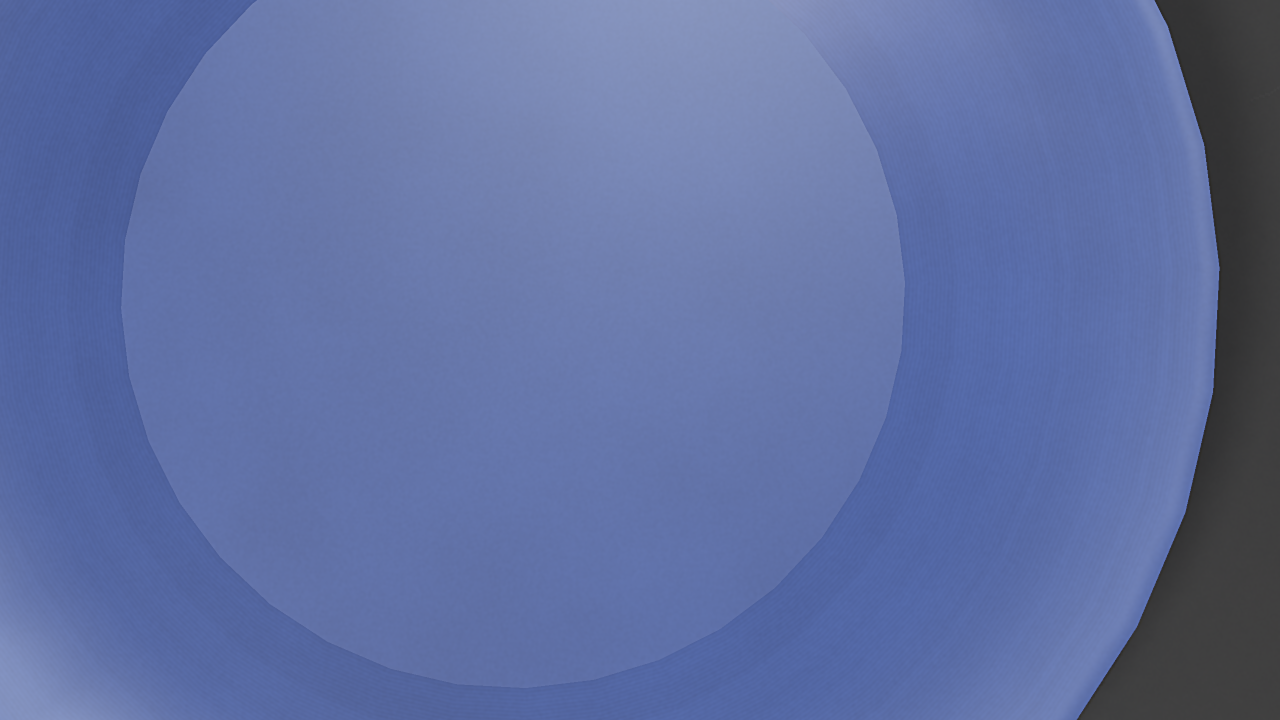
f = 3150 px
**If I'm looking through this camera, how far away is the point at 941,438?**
Roughly 46.5 centimetres.

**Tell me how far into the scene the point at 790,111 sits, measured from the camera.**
Roughly 46.9 centimetres.

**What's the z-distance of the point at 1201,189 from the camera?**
Roughly 45.3 centimetres.

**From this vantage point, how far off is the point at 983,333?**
Roughly 46.4 centimetres.

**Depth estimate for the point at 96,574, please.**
Roughly 46.2 centimetres.

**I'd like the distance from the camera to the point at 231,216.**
Roughly 46.9 centimetres.

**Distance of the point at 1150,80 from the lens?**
Roughly 45.4 centimetres.

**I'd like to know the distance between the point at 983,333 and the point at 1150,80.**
Roughly 4.4 centimetres.

